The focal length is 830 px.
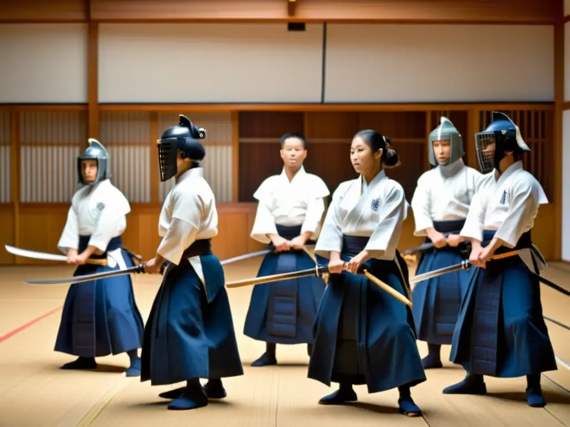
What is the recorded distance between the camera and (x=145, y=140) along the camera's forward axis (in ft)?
32.8

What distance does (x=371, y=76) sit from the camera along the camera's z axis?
9.89m

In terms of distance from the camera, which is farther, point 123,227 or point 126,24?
point 126,24

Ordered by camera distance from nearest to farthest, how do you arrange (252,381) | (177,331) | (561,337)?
1. (177,331)
2. (252,381)
3. (561,337)

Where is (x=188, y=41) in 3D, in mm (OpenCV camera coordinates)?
(-1150, -2063, 9906)

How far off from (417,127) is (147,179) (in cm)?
344

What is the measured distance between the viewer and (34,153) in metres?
9.97

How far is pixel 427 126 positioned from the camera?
9.94 meters

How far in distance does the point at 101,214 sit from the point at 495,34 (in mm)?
6600

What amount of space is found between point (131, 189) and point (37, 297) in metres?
2.85

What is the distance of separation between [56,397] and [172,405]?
686 mm

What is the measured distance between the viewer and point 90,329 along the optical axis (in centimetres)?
471

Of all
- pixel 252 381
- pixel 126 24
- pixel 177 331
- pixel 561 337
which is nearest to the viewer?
pixel 177 331

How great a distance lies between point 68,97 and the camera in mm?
9922

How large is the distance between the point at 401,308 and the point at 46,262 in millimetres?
7320

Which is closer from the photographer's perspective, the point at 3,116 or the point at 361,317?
the point at 361,317

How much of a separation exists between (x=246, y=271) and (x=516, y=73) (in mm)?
4013

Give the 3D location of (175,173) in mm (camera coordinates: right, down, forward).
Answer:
(-518, -189, 3920)

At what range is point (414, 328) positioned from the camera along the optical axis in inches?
152

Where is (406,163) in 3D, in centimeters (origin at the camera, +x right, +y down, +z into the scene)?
(152, -63, 1039)

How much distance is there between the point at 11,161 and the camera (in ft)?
32.7

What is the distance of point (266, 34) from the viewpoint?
987cm

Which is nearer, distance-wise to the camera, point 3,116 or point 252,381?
point 252,381
